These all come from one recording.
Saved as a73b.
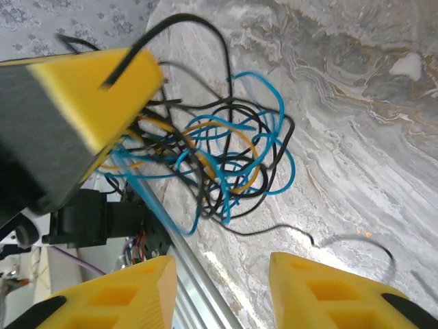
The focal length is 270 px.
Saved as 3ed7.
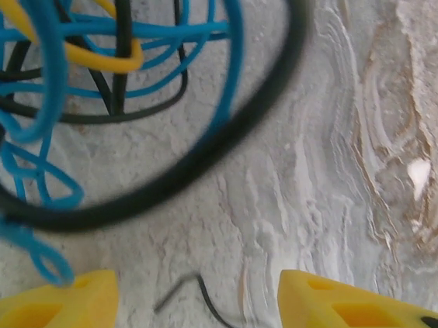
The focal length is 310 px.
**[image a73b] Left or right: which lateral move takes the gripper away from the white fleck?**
Left

